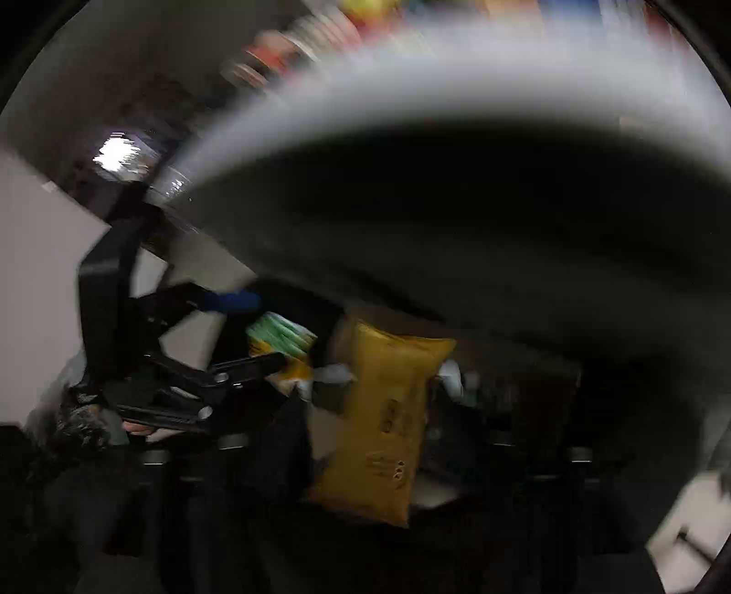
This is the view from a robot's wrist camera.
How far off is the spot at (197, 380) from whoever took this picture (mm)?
That's 146 millimetres.

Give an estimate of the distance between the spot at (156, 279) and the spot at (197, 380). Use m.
They're about 2.769 metres apart.

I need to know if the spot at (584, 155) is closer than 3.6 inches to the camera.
Yes

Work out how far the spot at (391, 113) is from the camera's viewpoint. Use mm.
Approximately 60 millimetres.

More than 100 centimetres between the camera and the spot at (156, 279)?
Yes

